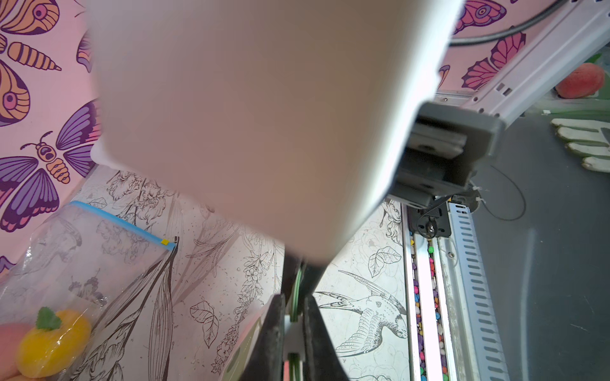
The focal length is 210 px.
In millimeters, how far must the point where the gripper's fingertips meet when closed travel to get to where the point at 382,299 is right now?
323

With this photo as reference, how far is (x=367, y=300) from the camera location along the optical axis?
0.355m

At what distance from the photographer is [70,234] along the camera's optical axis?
43.1 centimetres

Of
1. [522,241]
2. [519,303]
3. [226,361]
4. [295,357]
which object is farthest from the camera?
[522,241]

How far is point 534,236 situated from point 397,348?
328 mm

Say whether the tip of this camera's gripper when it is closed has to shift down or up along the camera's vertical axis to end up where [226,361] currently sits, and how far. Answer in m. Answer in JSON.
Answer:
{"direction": "down", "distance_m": 0.197}

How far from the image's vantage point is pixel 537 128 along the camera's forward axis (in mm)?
528

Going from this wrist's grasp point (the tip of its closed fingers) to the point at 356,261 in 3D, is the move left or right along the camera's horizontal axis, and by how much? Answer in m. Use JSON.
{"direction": "right", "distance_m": 0.111}

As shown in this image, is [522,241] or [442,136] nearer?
[442,136]

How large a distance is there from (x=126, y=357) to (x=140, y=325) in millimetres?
39

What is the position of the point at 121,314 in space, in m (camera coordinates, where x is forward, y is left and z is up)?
(0.356, 0.290, -0.201)

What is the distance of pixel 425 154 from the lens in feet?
0.308

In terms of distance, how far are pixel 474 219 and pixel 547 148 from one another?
11.41 inches

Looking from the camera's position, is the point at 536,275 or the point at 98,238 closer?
the point at 536,275

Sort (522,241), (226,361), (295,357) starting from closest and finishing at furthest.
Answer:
(295,357) < (226,361) < (522,241)

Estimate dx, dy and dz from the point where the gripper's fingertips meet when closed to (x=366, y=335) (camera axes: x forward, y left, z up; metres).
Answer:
(0.236, -0.111, -0.167)

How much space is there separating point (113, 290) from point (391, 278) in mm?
486

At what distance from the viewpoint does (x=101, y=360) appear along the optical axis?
326 millimetres

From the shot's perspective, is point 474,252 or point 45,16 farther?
point 45,16

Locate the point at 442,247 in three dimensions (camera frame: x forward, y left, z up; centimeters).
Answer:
(39.0, -26.9, -10.5)

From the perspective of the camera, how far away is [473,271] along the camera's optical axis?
1.205 ft

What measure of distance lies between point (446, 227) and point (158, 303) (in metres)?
0.530

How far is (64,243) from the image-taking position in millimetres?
423

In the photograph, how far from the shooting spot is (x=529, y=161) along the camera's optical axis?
478 mm

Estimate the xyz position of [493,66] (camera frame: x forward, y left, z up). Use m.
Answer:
(0.529, -0.494, 0.279)

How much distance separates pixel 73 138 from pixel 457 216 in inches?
33.40

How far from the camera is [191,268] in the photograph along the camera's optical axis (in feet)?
1.282
